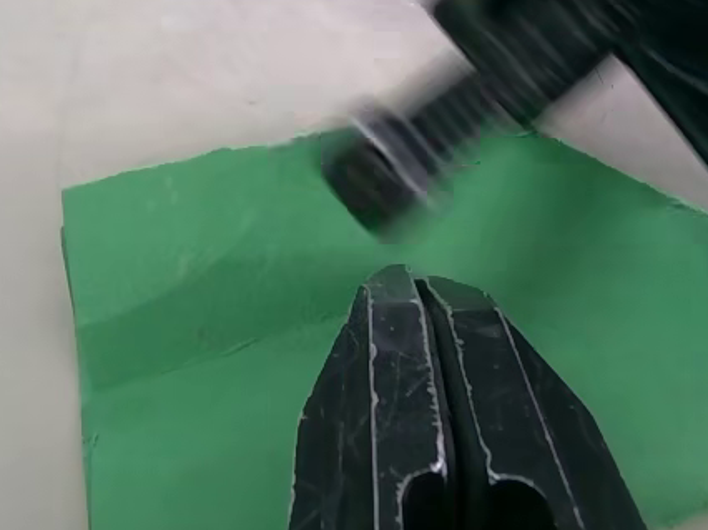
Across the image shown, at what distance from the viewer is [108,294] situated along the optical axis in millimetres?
114

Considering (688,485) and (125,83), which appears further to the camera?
(125,83)

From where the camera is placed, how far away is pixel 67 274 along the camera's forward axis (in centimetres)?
12.0

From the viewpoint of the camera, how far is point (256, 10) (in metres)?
0.161

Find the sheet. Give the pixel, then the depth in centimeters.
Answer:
(208,250), 11.5 centimeters

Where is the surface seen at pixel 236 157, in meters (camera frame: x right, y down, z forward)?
(-0.024, -0.022, 0.131)

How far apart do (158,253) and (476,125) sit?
0.196ft

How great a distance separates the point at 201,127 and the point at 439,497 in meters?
0.104

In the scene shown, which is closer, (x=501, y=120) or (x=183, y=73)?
(x=501, y=120)

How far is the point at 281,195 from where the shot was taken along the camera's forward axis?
122 millimetres

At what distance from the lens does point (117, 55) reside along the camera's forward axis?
15.3cm

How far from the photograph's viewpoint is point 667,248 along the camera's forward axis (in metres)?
0.114

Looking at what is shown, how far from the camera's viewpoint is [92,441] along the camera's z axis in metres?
0.105

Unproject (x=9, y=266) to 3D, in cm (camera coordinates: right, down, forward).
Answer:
(-6.4, 0.0, 12.2)

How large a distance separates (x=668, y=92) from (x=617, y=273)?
32 millimetres

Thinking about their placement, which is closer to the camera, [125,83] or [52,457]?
[52,457]

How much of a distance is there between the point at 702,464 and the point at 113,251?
103 mm

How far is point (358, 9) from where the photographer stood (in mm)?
160
